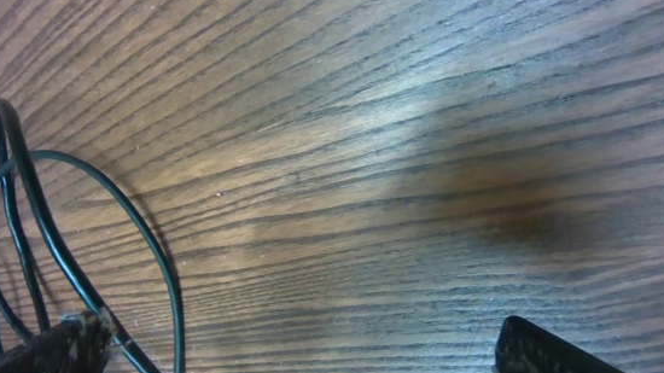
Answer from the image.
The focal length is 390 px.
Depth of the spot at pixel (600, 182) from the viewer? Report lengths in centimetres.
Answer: Its depth is about 11.8cm.
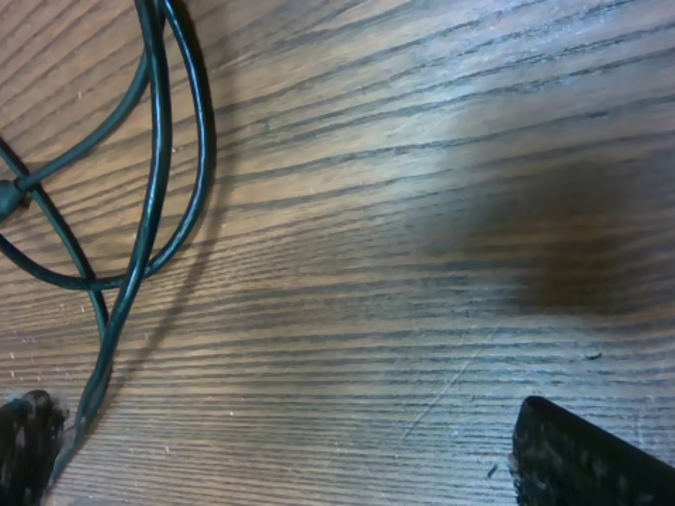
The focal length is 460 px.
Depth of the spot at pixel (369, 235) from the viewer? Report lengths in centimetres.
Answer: Its depth is about 13.5cm.
